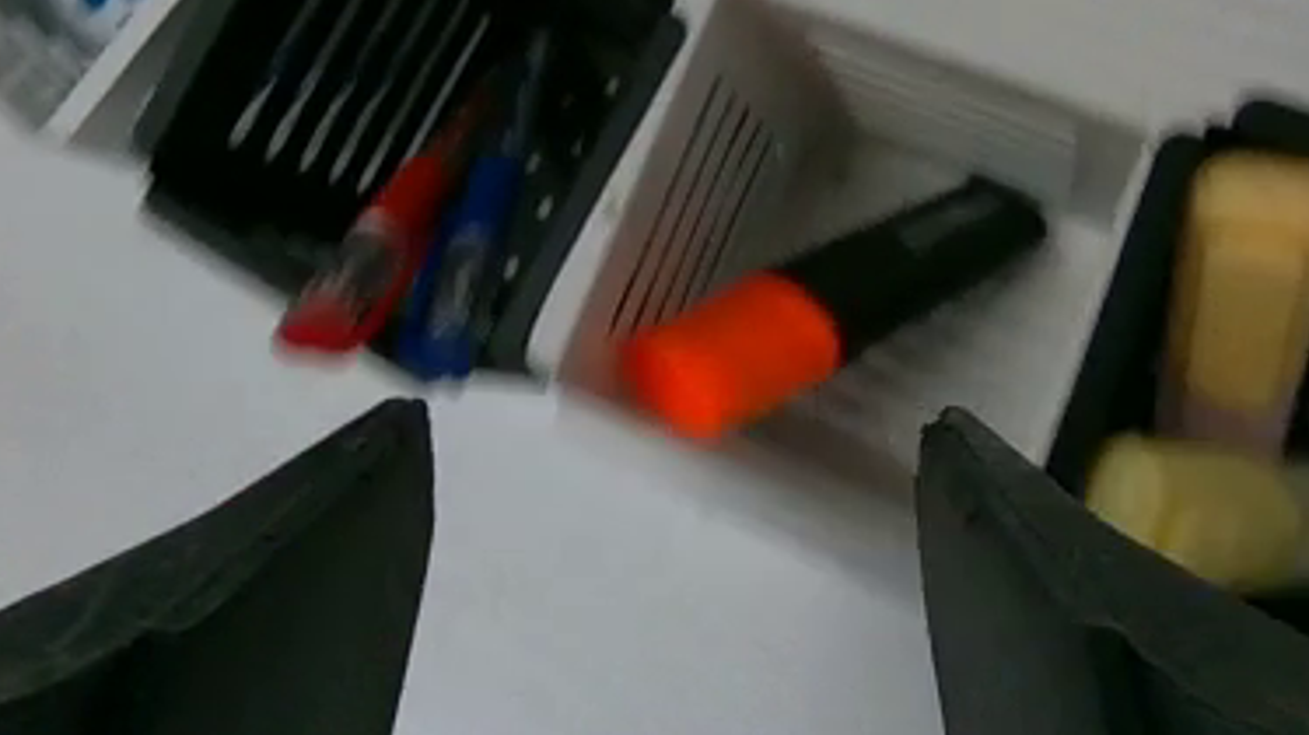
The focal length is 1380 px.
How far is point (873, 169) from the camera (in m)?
0.32
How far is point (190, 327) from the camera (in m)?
0.36
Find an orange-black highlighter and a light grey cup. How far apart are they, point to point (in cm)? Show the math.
Orange-black highlighter: at (834, 306), depth ≈ 25.8 cm
Light grey cup: at (740, 148), depth ≈ 26.4 cm
Offset in the image plane ≈ 3.5 cm
Depth offset = 26.4 − 25.8 = 0.6 cm
Distance = √(offset in the image plane² + depth offset²) = √(3.5² + 0.6²) = 3.6 cm
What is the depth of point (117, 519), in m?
0.36
